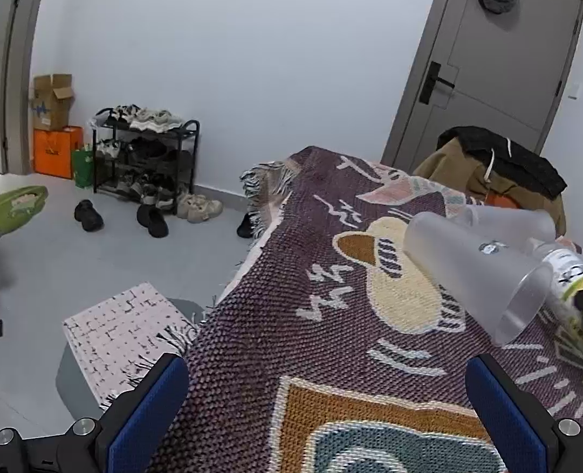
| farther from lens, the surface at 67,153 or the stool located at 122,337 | surface at 67,153 |
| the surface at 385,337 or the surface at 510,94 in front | surface at 385,337 |
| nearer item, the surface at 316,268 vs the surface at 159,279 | surface at 316,268 |
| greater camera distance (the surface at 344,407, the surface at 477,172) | surface at 477,172 |
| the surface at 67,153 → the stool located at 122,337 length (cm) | 187.9 |
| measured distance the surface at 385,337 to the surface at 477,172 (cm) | 98.1 |
